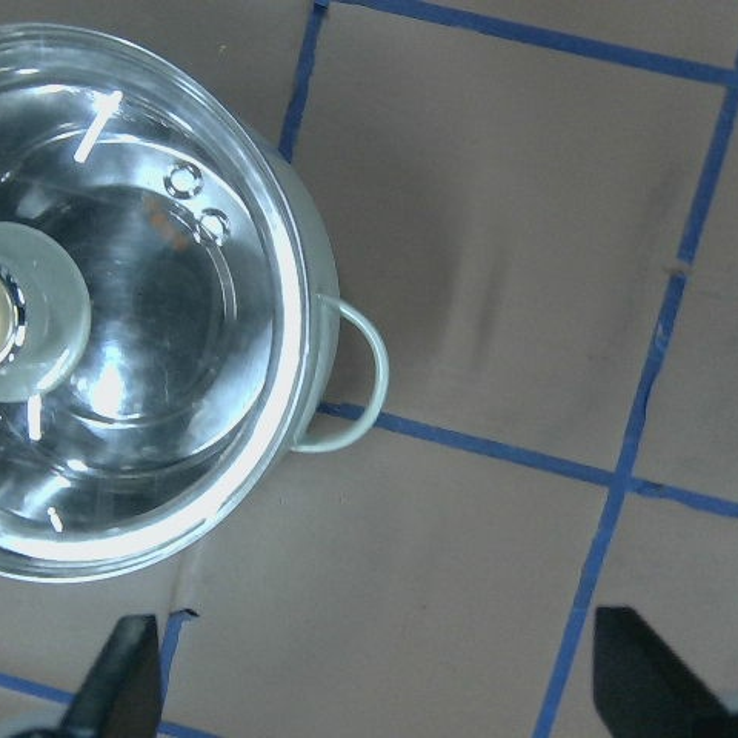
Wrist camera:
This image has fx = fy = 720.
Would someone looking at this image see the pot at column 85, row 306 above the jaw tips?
yes
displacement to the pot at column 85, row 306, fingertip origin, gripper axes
10.4 cm to the left, 6.8 cm up, 13.1 cm forward
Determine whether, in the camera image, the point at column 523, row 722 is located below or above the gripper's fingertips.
below
